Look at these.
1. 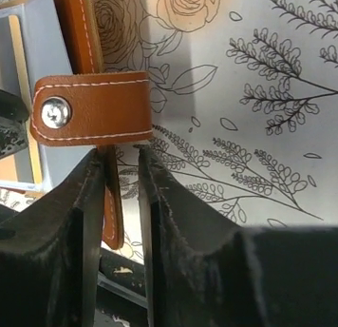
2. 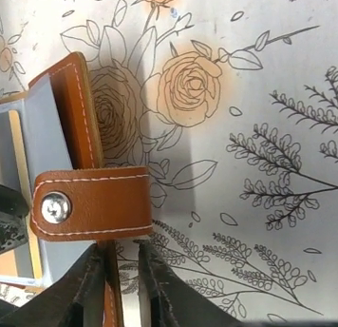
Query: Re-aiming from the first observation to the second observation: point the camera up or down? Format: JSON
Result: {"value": "up"}
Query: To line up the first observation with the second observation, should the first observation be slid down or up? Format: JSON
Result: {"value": "down"}
